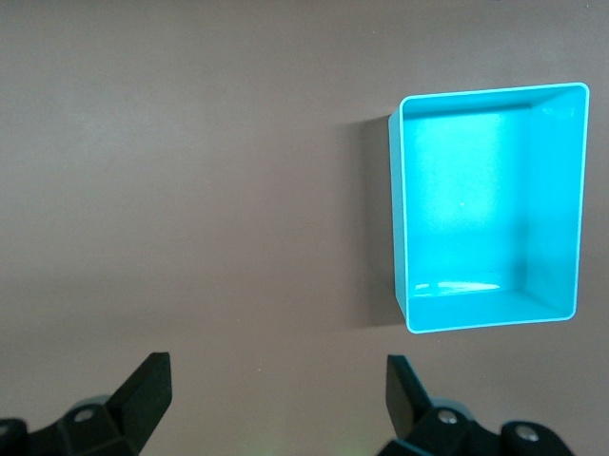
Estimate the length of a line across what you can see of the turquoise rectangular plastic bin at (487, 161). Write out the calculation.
Physical span ≈ 32.5 cm
Opposite edges: (488, 90), (497, 324)
Span in pixels = √((497 - 488)² + (324 - 90)²) = 234 px
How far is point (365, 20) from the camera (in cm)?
53.7
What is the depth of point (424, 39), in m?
0.54
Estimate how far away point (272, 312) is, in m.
0.62
